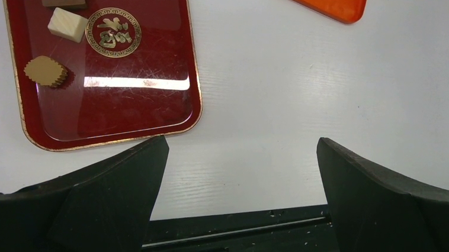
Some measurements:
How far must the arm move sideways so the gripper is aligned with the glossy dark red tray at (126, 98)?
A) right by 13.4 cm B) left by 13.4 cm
B
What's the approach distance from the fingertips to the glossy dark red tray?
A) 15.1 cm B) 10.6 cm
B
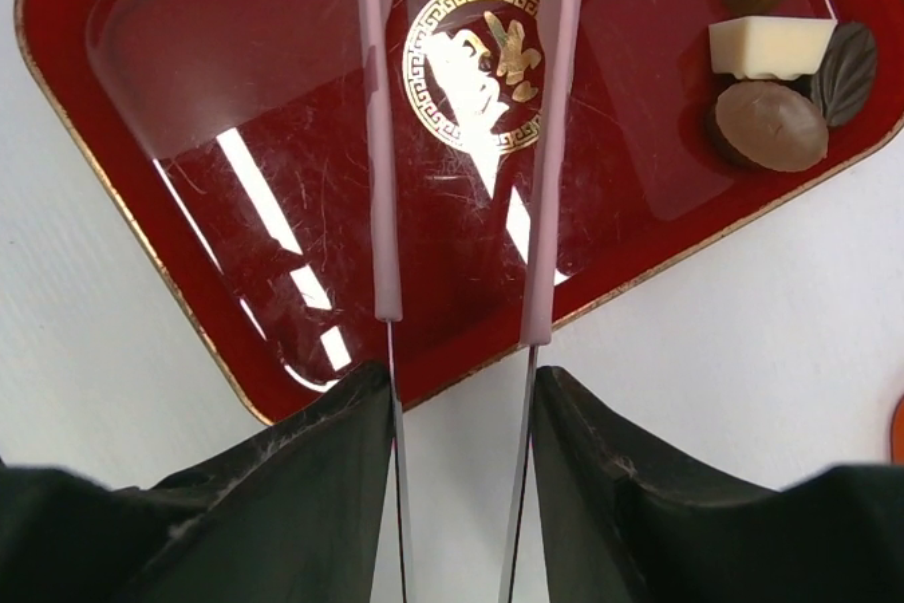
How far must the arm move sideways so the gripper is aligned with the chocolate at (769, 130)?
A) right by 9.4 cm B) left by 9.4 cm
A
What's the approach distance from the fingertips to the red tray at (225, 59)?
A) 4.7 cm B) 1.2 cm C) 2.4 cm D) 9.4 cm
D
